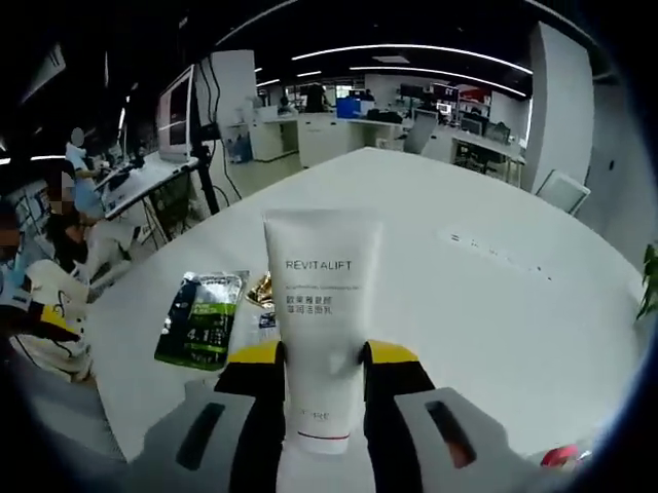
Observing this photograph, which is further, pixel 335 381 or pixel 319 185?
pixel 319 185

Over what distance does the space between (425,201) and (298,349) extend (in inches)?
18.80

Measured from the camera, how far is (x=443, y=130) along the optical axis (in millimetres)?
1878

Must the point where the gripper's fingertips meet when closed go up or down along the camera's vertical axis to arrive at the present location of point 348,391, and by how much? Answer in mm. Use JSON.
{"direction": "down", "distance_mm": 31}

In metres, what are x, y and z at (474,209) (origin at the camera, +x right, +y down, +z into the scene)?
(0.370, -0.096, 0.445)

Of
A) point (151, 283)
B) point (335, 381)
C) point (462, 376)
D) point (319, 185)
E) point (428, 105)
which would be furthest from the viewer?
point (428, 105)

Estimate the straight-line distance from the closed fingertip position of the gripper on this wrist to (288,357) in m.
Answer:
0.039

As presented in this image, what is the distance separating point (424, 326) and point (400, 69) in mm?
6373

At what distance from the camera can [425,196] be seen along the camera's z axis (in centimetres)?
49.6

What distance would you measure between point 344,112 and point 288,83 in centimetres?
346.5

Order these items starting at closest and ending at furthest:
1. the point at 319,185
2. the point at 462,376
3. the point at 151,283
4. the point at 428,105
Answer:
1. the point at 462,376
2. the point at 151,283
3. the point at 319,185
4. the point at 428,105

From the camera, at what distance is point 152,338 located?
212 millimetres

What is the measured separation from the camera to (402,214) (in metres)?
0.428

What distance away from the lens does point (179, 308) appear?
0.831 ft

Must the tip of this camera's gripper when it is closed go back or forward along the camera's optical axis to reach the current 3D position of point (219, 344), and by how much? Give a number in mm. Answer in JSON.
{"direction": "forward", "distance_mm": 87}

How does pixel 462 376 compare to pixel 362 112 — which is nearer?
pixel 462 376

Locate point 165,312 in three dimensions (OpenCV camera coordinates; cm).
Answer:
(-23.9, 9.7, 24.9)

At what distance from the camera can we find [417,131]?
1632mm

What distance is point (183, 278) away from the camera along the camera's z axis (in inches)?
11.83

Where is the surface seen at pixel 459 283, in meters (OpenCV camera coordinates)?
(0.193, 0.053, 0.270)

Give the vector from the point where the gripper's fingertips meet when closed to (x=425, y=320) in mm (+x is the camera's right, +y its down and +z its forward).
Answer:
(108, 33, 104)

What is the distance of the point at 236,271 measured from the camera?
31.6cm

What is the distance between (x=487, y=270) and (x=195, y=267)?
0.492 metres

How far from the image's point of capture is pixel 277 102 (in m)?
4.501

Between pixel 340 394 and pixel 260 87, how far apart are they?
5.973 metres

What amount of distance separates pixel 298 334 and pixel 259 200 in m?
0.464

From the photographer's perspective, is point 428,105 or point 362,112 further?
point 428,105
